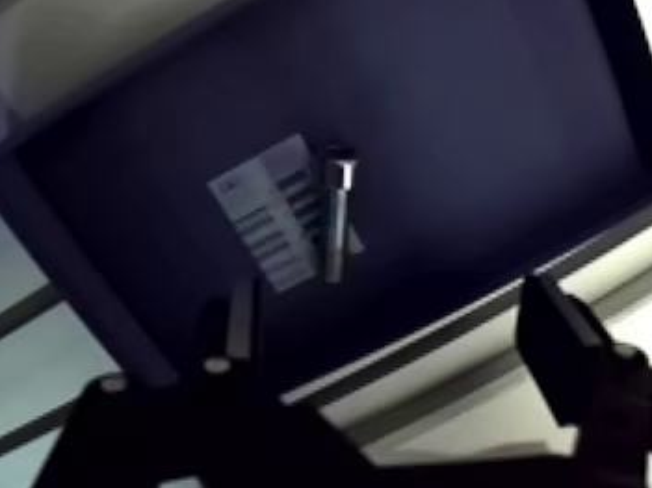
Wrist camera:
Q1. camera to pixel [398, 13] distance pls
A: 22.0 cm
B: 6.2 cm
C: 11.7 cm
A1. A

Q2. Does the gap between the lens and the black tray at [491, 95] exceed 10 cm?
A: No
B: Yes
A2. B

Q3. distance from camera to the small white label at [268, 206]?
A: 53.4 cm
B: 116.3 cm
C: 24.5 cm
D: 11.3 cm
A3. C

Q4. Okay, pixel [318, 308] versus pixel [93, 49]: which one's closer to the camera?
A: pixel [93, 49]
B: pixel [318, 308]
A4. A

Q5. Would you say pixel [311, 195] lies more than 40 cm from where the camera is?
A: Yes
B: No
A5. B

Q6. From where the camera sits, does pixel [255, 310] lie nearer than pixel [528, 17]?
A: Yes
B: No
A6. A

